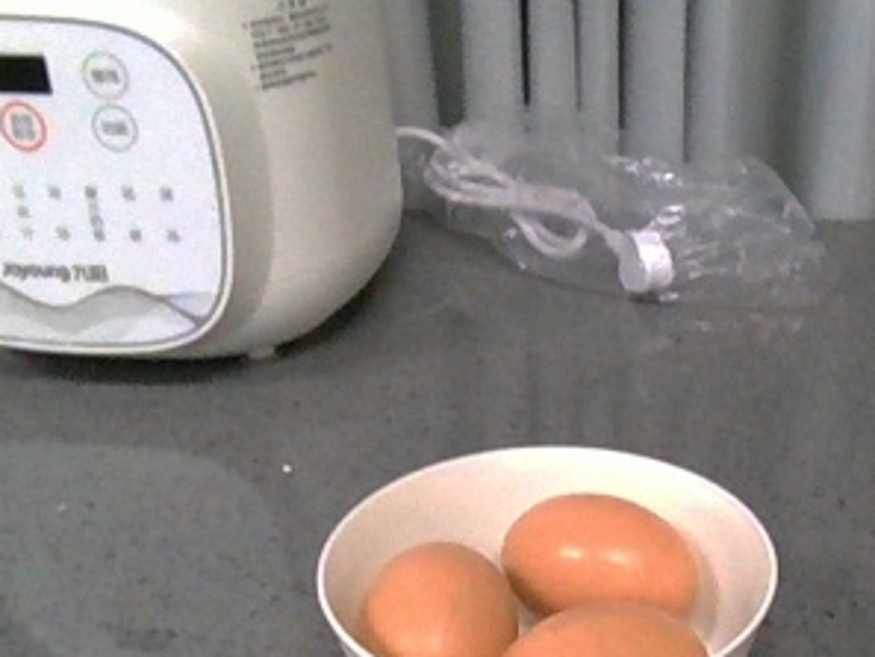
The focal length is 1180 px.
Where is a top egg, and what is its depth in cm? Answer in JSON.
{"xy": [578, 549], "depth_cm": 32.5}
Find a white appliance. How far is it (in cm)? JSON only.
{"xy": [122, 113], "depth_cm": 43.4}
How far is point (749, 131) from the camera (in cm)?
70.8
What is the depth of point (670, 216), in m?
0.593
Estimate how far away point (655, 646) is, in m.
0.281
